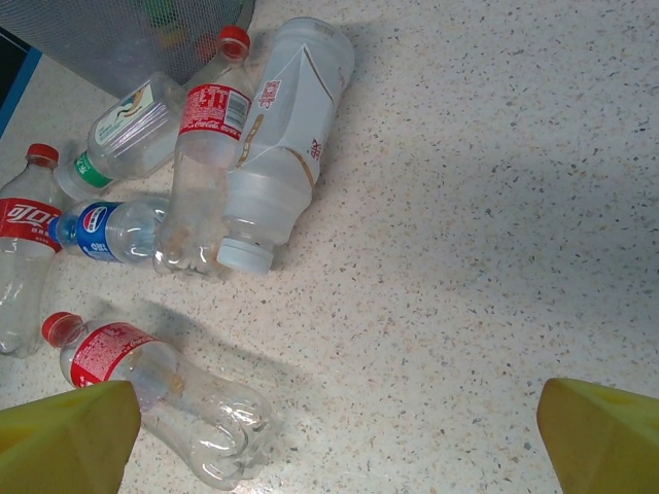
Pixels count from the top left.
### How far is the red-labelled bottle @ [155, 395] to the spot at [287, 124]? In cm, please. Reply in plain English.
They're about 21.1 centimeters apart.

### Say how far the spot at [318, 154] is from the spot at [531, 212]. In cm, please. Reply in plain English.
Just about 15.4 centimeters.

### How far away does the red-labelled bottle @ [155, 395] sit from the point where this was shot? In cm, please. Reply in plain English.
I'd estimate 27.5 centimeters.

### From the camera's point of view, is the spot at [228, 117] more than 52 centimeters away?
Nope

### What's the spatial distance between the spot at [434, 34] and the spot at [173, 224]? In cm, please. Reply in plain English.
Somewhere around 26.4 centimeters.

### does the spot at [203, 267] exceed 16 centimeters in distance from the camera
Yep

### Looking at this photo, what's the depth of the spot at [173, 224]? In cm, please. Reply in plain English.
The spot at [173, 224] sits about 31.4 centimeters away.

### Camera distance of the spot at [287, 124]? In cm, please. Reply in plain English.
I'd estimate 29.0 centimeters.

